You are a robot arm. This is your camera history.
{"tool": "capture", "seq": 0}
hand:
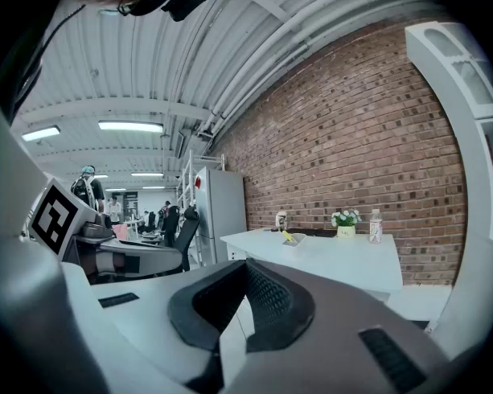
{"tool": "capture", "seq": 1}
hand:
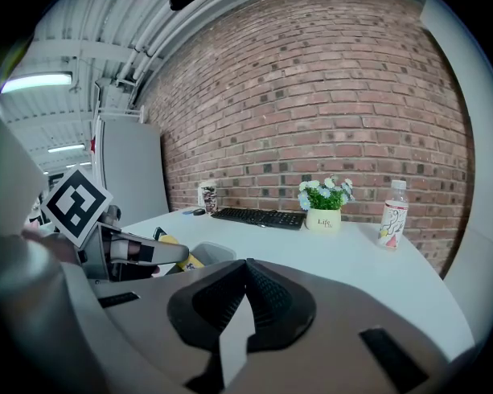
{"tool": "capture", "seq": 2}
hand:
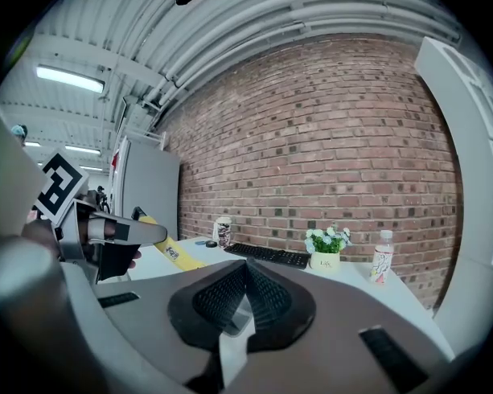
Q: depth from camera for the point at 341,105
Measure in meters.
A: Approximately 0.47 metres.
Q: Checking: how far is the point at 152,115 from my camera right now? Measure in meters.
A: Approximately 1.55 metres.
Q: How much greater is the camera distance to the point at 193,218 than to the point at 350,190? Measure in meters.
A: Something like 0.56 metres.
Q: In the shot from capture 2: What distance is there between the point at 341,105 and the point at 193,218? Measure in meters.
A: 1.32 metres or so.
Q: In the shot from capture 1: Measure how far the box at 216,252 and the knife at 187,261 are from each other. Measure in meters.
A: My estimate is 0.05 metres.
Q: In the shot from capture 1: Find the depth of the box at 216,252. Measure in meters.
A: The box at 216,252 sits about 0.19 metres away.
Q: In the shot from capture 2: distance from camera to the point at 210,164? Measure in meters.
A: 0.94 metres.
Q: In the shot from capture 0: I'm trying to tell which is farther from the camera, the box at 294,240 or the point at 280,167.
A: The more distant is the point at 280,167.
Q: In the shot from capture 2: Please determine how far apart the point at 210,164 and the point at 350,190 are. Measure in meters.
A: ~0.93 metres
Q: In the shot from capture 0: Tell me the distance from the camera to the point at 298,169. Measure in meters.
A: That's 1.05 metres.
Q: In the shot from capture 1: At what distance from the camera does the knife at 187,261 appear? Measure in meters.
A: 0.16 metres, roughly.
